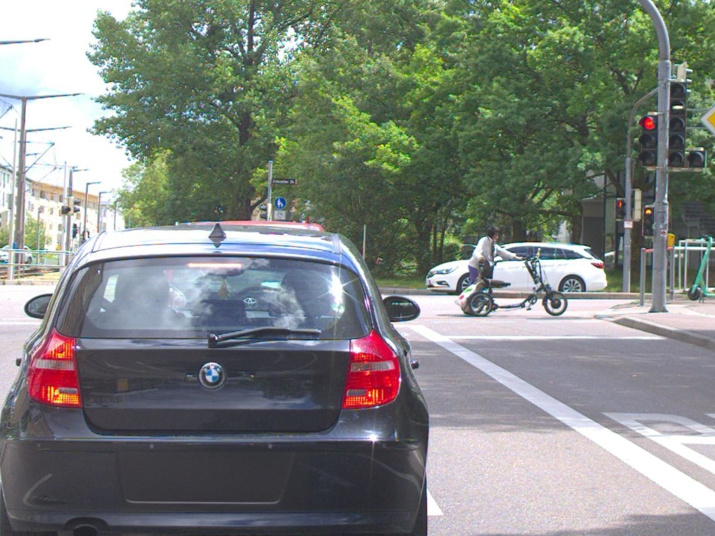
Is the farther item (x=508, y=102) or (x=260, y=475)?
(x=508, y=102)

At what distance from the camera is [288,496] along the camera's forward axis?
7665mm

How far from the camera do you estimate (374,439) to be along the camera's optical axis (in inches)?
304

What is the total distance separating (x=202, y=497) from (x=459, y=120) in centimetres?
5985

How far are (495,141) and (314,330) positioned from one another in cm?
5382

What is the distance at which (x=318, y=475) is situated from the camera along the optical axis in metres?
7.58

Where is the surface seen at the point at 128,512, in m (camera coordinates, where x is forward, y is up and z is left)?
(7.60, -0.90, 0.85)

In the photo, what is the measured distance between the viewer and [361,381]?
758 cm

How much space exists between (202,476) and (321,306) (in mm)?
1687

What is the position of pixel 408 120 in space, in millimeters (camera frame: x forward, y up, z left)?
(68275, 4854, -1678)

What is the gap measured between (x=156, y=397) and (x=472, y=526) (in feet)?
8.56

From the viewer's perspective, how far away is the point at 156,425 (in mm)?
7631

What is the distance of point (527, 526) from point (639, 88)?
53.6 metres

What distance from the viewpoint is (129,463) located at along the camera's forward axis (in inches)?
299

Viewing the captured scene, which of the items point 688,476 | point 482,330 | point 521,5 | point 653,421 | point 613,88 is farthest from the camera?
point 521,5

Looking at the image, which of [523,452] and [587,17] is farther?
[587,17]

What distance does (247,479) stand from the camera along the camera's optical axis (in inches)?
302

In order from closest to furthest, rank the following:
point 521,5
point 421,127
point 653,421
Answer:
point 653,421, point 521,5, point 421,127

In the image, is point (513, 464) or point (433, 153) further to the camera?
point (433, 153)

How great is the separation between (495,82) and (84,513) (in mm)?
55161

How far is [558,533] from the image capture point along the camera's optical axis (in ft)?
32.0

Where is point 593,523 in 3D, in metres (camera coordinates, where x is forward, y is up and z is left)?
(10.21, -1.25, -1.17)

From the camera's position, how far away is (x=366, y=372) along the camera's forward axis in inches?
306
